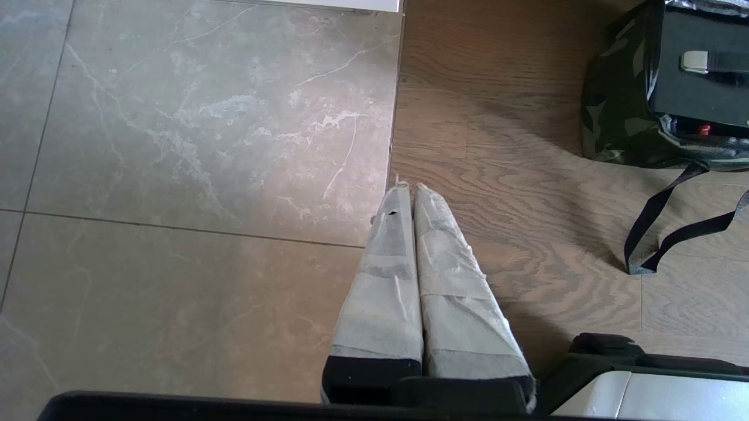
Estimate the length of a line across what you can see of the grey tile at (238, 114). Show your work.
Actual size ≈ 60.3 cm
Edge pixels: (54, 95), (390, 131)
Size in pixels = √((390 − 54)² + (131 − 95)²) = 338 px
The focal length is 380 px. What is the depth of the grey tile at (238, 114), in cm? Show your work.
Distance from the camera = focal length × actual size ÷ size in pixels = 380 × 60.3 ÷ 338 = 67.8 cm
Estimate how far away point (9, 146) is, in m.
0.659
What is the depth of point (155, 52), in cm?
67.9
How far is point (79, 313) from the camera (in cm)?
62.3
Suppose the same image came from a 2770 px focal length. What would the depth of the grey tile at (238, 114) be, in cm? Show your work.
Distance from the camera = focal length × actual size ÷ size in pixels = 2770 × 60.3 ÷ 338 = 494.2 cm
